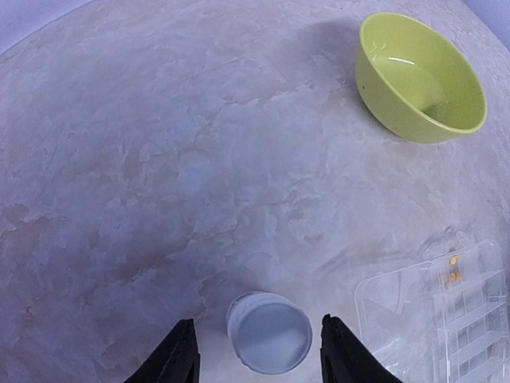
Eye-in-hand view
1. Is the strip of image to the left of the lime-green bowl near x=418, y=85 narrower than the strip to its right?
no
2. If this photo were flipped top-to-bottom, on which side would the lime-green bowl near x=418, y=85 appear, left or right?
right
